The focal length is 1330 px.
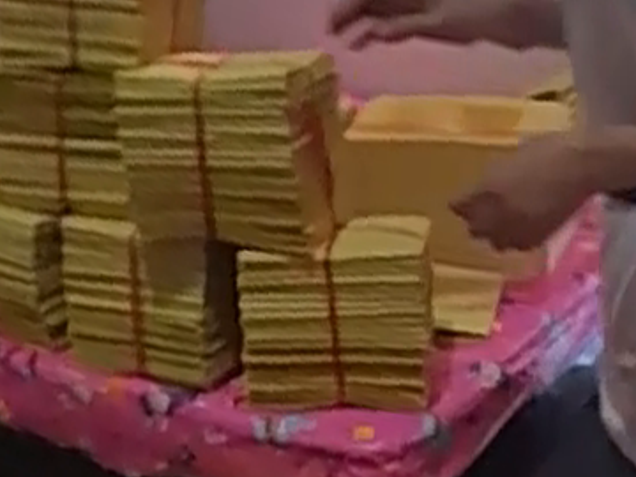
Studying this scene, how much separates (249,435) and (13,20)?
1.507 ft

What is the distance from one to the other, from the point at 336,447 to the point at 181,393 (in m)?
0.169

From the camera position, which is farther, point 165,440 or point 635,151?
point 165,440

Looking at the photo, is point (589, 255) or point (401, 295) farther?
point (589, 255)

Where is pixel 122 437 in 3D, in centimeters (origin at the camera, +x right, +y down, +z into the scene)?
(-18.6, 19.1, 131.8)

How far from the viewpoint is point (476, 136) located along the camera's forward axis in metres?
1.575

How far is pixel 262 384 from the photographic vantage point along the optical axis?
126.4 cm

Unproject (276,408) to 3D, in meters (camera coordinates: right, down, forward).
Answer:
(-0.037, 0.156, 1.242)

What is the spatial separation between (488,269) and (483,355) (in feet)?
0.676

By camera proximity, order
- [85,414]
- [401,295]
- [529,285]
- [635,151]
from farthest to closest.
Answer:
[529,285] → [85,414] → [401,295] → [635,151]

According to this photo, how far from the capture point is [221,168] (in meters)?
1.166

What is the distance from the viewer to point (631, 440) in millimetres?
1255

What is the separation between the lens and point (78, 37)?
49.53 inches

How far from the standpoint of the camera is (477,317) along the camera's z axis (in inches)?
55.40

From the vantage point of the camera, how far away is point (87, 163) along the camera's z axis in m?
1.279

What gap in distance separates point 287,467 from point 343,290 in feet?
0.552

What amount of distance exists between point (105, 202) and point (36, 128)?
11.0 centimetres

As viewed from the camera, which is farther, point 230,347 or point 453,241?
point 453,241

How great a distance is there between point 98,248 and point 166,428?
0.599 feet

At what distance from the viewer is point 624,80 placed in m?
1.021

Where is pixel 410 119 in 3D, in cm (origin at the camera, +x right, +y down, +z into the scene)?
(11.2, -14.4, 160.4)

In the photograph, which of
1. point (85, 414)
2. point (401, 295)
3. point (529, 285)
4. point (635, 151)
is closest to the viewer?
point (635, 151)

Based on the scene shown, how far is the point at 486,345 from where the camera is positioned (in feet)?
4.339
